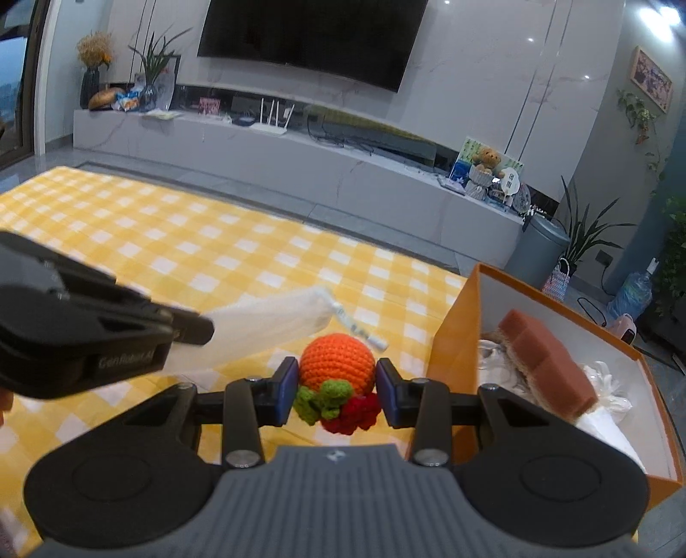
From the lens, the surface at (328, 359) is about thirteen centimetres away.
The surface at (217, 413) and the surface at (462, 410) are seven centimetres apart.
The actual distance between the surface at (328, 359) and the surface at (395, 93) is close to one hundred seventy-eight centimetres.
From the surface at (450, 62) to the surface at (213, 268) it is one hundred seventy centimetres.
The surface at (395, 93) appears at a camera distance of one hundred fifty centimetres.
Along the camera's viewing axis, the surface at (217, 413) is eight centimetres out.
